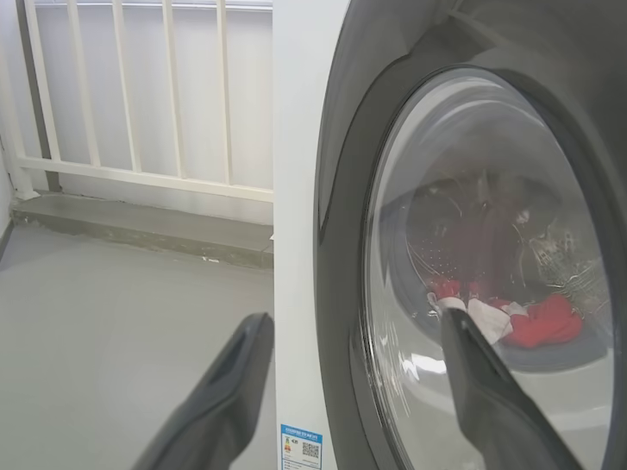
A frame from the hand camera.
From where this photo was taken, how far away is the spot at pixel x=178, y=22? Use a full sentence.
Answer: The scene depth at the spot at pixel x=178, y=22 is 115.2 cm.
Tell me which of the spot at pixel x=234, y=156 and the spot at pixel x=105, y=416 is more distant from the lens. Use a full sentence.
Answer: Ranking the spot at pixel x=234, y=156 and the spot at pixel x=105, y=416 by depth, the farther comes out as the spot at pixel x=234, y=156.
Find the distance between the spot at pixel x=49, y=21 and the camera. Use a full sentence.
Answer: The estimated depth of the spot at pixel x=49, y=21 from the camera is 126.4 cm.
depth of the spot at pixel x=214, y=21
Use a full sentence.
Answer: Along the camera's viewing axis, the spot at pixel x=214, y=21 is 111.7 cm out.
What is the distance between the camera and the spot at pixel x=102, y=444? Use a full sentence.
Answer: From the lens, the spot at pixel x=102, y=444 is about 74.4 cm away.
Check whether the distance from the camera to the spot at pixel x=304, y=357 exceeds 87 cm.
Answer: No
